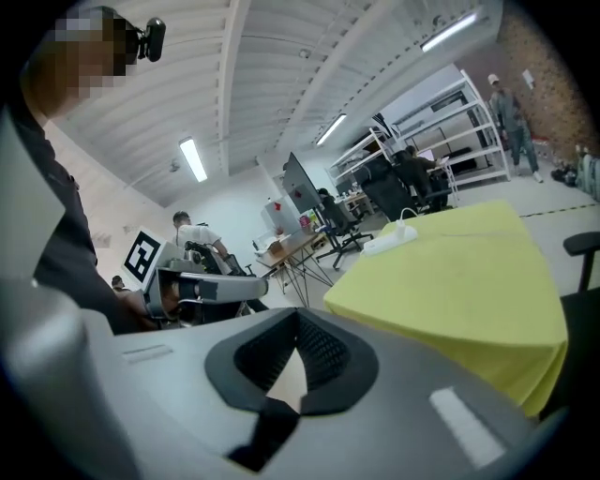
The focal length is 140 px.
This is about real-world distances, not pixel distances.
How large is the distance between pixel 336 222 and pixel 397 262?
191.7 cm

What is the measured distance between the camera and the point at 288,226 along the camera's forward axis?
3065 millimetres

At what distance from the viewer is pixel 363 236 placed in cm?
243.2

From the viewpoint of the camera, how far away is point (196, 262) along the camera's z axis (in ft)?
0.602

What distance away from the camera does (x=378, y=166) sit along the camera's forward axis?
1001 mm

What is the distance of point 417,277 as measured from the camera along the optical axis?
11.98 inches

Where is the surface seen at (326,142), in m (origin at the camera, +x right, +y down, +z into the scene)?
(0.919, -3.178, 4.109)

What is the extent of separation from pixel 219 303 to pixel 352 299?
362 mm

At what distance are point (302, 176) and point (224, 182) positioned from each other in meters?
2.373

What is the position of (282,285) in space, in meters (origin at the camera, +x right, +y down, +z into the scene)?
(-0.301, 0.881, 2.525)

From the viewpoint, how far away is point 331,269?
2.152 m

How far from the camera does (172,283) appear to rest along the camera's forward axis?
13.8 centimetres

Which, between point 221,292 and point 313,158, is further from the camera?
point 313,158

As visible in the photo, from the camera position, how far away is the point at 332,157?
4.411m

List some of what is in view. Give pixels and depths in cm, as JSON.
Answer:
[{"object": "charger", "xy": [401, 225], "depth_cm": 44.3}]

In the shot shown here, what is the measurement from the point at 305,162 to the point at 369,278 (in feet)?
14.033

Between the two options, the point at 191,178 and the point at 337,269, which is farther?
the point at 191,178

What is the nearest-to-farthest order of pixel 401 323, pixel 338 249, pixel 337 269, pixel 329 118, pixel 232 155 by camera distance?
1. pixel 401 323
2. pixel 337 269
3. pixel 338 249
4. pixel 232 155
5. pixel 329 118
